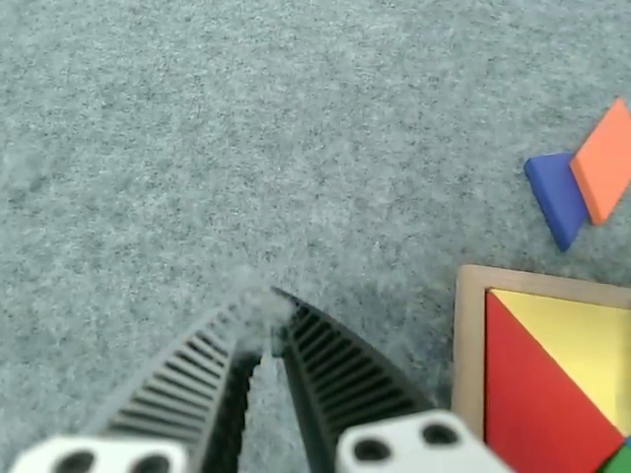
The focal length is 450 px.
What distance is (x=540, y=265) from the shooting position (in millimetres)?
192

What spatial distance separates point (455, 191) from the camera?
207 millimetres

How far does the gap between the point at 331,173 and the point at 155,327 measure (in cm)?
10.0

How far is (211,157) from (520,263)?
0.144 m

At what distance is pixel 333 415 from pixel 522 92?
8.58 inches

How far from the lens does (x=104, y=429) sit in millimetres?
79

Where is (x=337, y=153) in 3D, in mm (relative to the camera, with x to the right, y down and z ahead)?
(15, -37, 211)

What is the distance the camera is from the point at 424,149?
216 mm

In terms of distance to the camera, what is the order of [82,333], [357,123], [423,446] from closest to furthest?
[423,446] → [82,333] → [357,123]

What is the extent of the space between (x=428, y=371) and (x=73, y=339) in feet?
0.445

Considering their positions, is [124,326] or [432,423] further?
[124,326]

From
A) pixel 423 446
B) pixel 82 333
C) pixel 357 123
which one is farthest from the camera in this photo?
pixel 357 123

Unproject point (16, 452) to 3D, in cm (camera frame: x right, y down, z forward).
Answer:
(-10.1, 7.7, 15.5)

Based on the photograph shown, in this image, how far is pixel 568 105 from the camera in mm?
237

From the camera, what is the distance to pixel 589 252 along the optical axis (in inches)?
7.74

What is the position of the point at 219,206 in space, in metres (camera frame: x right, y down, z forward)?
(-0.038, -0.011, 0.196)

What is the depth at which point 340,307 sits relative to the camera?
180 millimetres

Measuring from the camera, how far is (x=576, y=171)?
20.3 centimetres

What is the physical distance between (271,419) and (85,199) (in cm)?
12.1

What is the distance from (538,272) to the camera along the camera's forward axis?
7.48 inches

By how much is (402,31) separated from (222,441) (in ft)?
0.773

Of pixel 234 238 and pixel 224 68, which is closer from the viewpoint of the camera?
pixel 234 238
